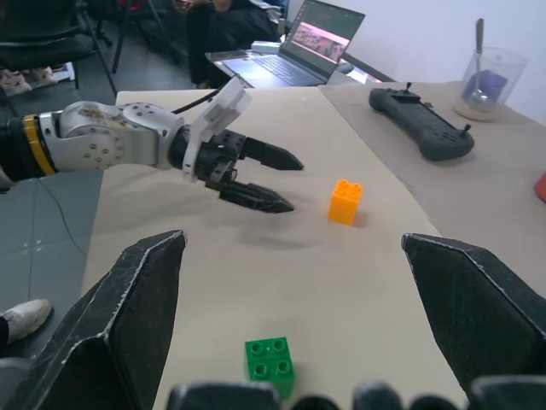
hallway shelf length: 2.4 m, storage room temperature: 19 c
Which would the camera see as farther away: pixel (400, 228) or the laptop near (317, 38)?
laptop near (317, 38)

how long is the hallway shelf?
the hallway shelf is 2.4 m long.

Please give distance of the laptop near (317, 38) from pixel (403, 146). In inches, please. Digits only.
31.5

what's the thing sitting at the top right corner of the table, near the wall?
it's a clear plastic cup with a utensil sticking out of it.

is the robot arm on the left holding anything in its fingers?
no, its fingers are open and empty.

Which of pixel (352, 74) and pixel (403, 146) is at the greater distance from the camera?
pixel (352, 74)

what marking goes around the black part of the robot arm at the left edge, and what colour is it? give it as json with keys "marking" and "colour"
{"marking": "band", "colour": "yellow"}

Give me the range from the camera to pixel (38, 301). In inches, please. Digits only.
41.3

